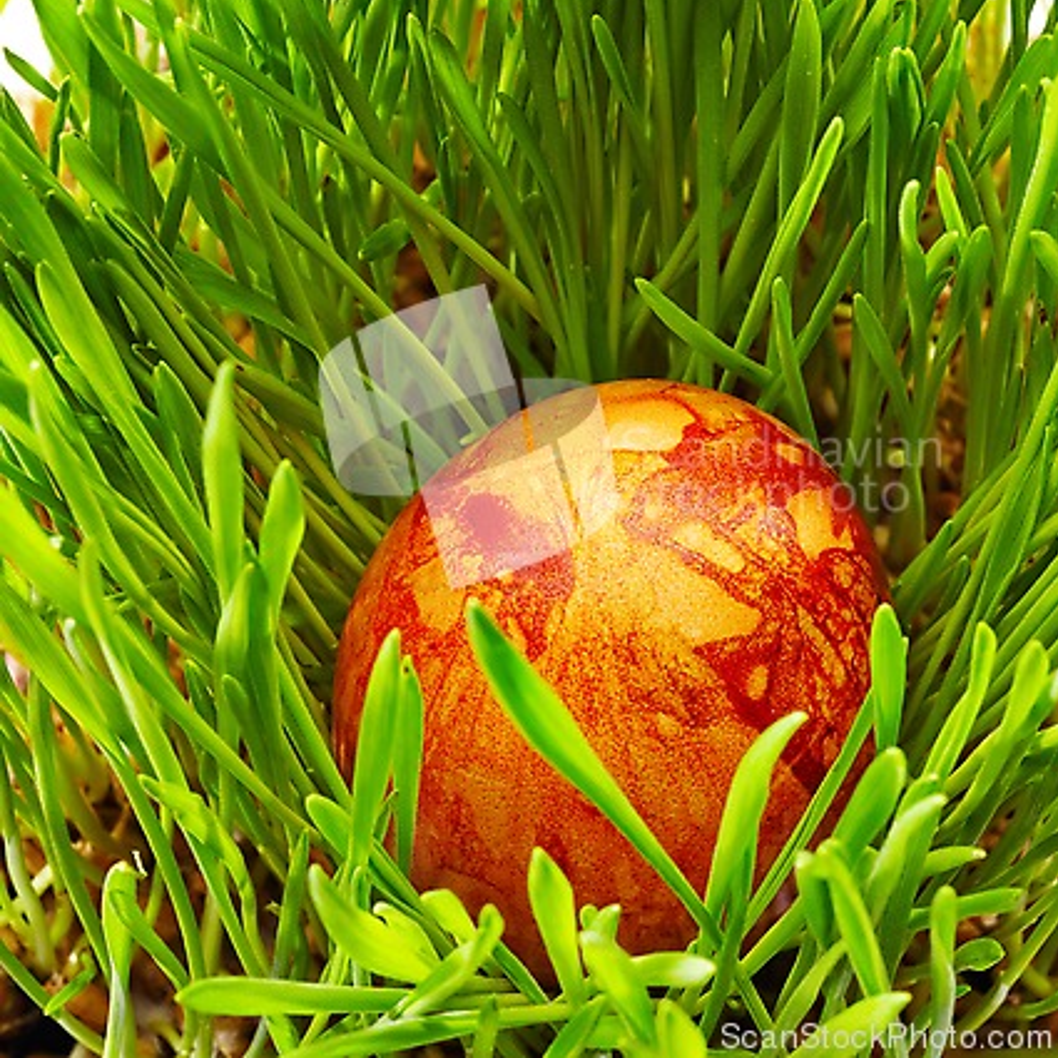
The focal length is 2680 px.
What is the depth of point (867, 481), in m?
0.25
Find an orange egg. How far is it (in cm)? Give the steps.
Position in the image: (623, 636)
Edges: (449, 884), (767, 416)
Span in pixels = √((767 − 449)² + (884 − 416)²) = 566 px
True span ≈ 4.5 cm
Distance from the camera = focal length × true span / span in pixels = 2680 × 4.5 / 566 = 21.3 cm
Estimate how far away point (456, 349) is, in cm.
25.0
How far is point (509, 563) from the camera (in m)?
0.21
